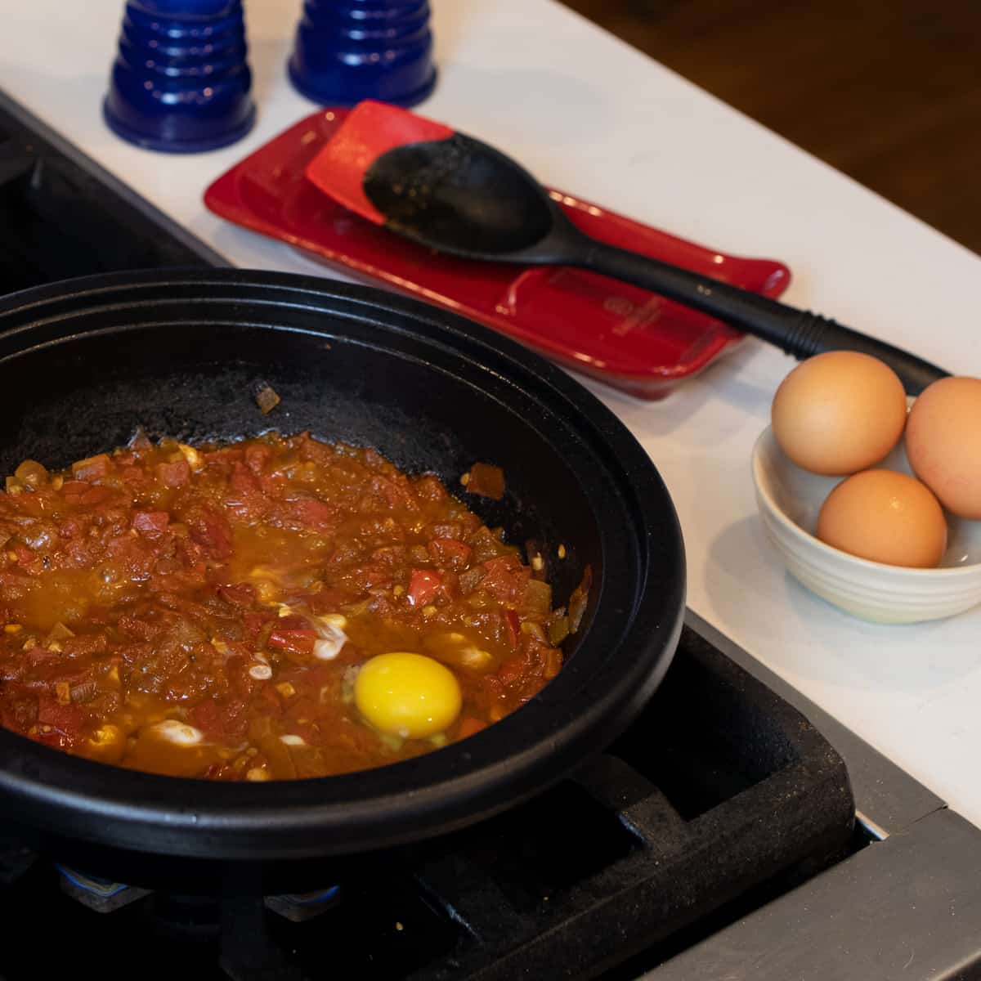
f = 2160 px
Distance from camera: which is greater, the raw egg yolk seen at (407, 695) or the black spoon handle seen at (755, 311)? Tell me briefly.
Probably the black spoon handle.
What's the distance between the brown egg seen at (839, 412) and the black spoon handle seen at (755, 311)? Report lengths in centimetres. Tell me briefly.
Around 9.1 centimetres.
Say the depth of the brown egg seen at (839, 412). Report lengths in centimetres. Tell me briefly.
About 74.8 centimetres from the camera.
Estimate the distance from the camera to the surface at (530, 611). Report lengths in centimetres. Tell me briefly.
Depth: 72.9 centimetres.
